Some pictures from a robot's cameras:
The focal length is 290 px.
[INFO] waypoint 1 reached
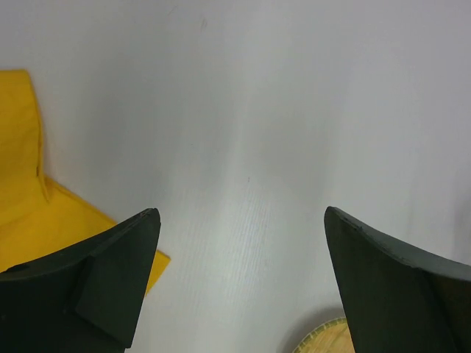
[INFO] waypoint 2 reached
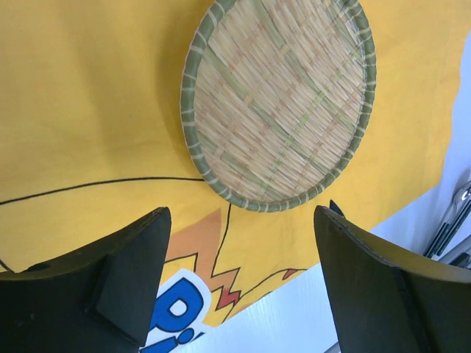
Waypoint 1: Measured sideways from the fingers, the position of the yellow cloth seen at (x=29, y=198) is 21 centimeters to the left.
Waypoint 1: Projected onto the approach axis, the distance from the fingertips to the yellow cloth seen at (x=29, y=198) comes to 8 centimeters.
